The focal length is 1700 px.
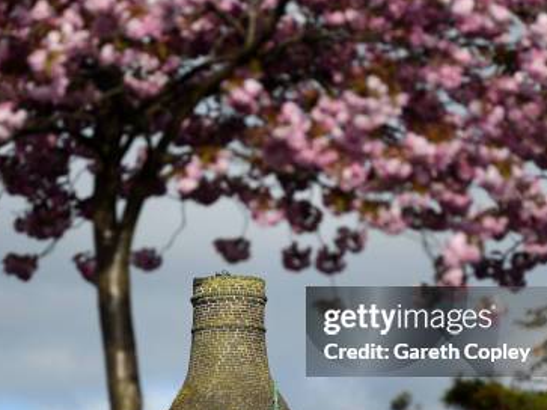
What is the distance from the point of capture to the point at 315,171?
1894 cm

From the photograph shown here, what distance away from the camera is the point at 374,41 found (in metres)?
19.5

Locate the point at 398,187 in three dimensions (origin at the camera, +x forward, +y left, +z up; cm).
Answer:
(1883, -138, 19)

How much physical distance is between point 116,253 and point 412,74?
409 centimetres

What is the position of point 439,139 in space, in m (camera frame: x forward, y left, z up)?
(18.79, -1.82, 0.72)

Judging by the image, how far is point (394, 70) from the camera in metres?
19.4

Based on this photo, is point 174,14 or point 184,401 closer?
point 174,14

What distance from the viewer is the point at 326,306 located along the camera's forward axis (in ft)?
69.4

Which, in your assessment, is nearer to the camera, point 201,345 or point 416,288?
point 416,288

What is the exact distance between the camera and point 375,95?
18528 mm

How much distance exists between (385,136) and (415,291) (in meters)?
2.67

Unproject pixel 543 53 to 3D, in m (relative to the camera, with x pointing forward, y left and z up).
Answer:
(19.66, -3.09, 1.73)

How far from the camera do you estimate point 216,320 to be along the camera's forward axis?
75830mm

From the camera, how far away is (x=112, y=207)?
20.6 m

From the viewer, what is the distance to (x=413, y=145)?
18533mm

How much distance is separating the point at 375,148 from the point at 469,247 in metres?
1.60

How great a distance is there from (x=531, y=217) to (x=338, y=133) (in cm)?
299

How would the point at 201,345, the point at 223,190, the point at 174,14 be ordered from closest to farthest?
the point at 174,14 → the point at 223,190 → the point at 201,345

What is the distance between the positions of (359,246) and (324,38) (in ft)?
9.20

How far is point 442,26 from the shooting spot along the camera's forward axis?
19706mm

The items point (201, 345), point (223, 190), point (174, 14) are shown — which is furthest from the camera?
point (201, 345)

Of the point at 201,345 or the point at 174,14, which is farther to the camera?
the point at 201,345

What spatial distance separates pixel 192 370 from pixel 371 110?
59633mm
